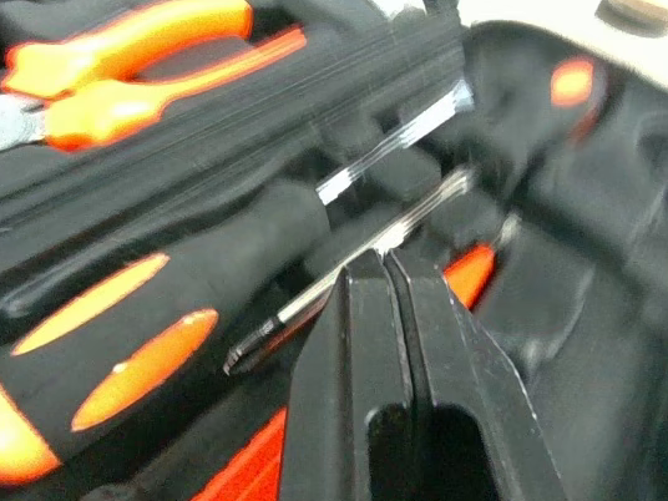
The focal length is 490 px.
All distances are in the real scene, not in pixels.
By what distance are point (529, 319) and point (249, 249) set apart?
67mm

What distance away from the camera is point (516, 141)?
0.464 feet

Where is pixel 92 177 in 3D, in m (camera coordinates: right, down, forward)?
(-0.049, -0.015, 0.100)

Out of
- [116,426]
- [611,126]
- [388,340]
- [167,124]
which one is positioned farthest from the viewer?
[611,126]

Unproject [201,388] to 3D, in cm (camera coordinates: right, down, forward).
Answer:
(-2.6, 2.7, 9.6)

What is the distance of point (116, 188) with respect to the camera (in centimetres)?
10.1

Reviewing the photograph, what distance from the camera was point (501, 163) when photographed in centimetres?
13.8

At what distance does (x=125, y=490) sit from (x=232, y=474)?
17mm

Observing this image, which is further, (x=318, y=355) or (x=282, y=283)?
(x=282, y=283)

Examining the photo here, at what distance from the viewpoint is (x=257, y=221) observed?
11.0 centimetres

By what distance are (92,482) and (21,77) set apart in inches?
3.59

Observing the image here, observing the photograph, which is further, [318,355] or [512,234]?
[512,234]

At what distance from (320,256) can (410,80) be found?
0.222ft

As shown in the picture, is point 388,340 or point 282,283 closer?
point 388,340

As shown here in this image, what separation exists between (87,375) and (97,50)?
0.080 meters

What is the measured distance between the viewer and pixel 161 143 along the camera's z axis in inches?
4.27

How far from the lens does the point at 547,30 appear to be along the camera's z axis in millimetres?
166

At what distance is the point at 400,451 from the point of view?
0.061m

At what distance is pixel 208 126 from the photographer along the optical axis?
0.376 feet

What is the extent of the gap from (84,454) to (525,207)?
4.80 inches

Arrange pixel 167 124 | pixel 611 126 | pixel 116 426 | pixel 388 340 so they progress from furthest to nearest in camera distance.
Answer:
pixel 611 126, pixel 167 124, pixel 116 426, pixel 388 340

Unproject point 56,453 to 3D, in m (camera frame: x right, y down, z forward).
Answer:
(-0.043, 0.032, 0.077)

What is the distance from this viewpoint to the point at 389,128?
0.463ft
